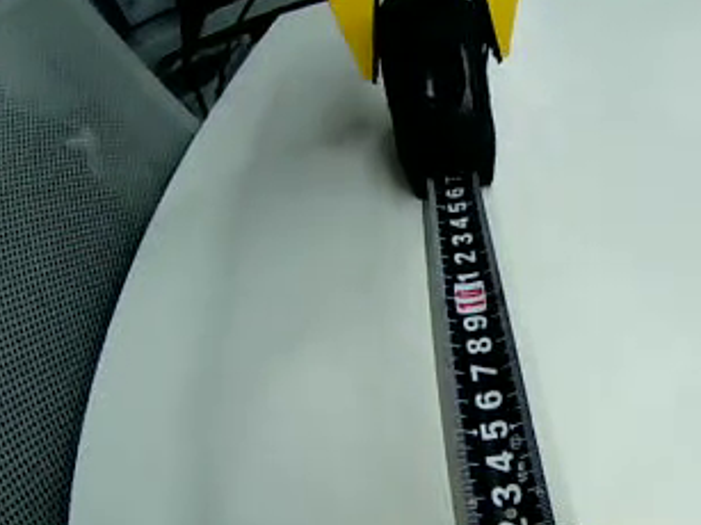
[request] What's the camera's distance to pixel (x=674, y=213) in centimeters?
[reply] 17.4 centimetres
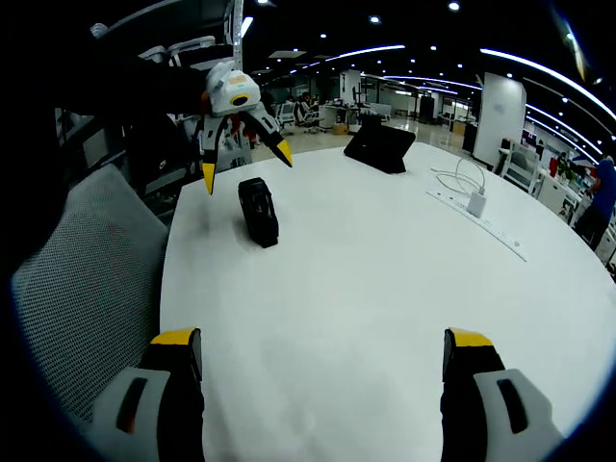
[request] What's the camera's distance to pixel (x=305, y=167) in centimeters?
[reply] 57.5 centimetres
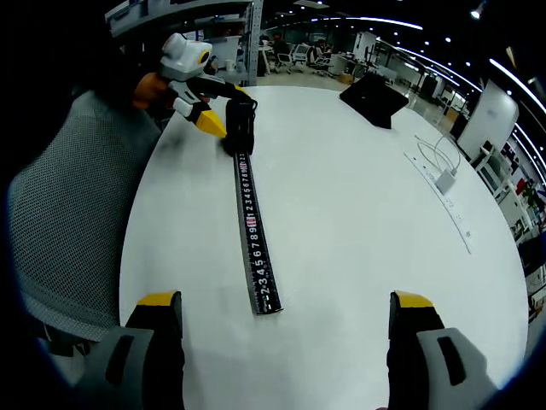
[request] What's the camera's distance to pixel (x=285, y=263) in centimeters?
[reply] 19.2 centimetres
